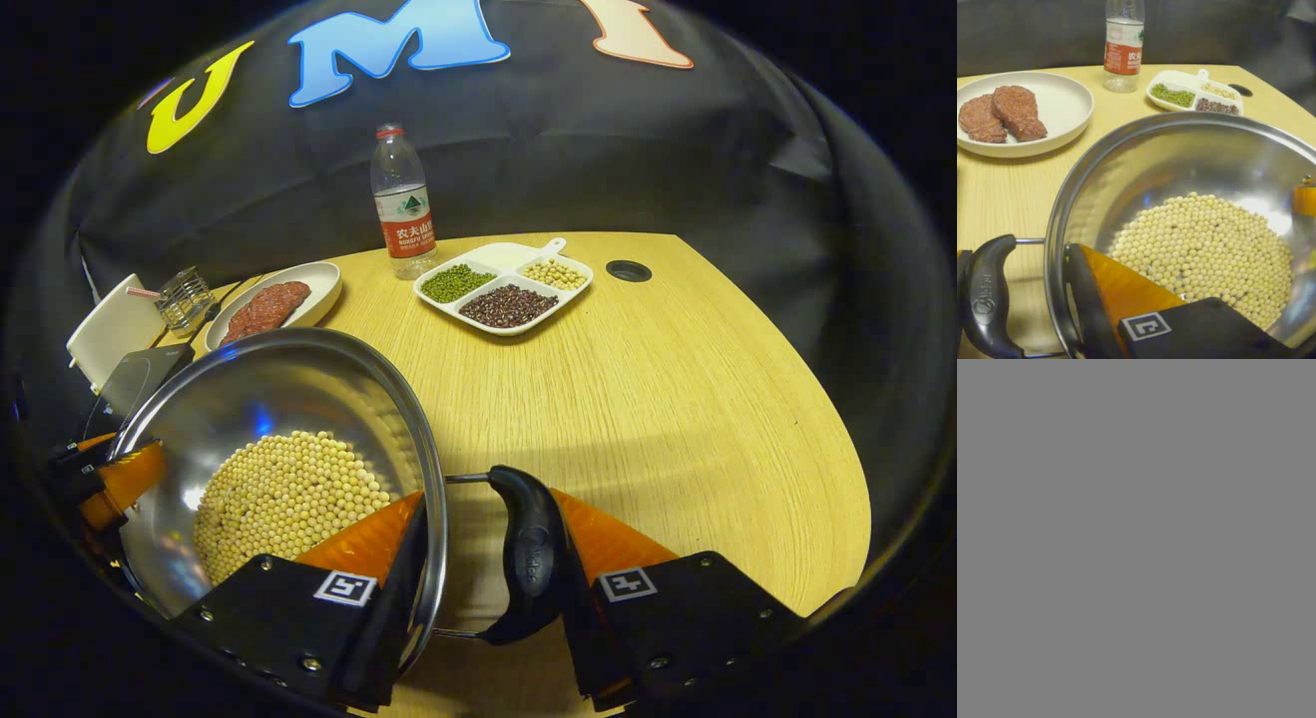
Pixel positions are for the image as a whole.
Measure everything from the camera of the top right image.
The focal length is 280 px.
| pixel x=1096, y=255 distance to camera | 14.0 cm |
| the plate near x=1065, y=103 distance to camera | 36.5 cm |
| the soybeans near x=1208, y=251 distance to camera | 22.9 cm |
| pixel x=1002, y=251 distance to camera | 11.9 cm |
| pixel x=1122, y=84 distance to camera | 41.9 cm |
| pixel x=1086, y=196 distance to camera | 18.4 cm |
